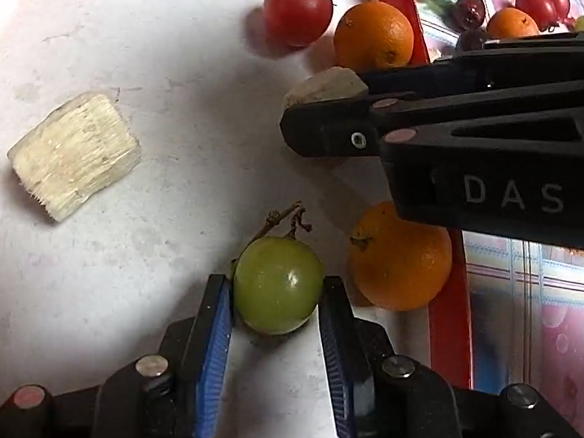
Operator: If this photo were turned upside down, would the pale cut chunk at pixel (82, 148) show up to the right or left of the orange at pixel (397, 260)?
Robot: right
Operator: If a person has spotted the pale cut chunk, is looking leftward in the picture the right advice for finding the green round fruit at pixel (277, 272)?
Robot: no
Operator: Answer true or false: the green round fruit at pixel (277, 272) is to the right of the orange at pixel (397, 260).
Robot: false
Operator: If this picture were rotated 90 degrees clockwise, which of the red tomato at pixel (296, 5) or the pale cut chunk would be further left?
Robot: the pale cut chunk
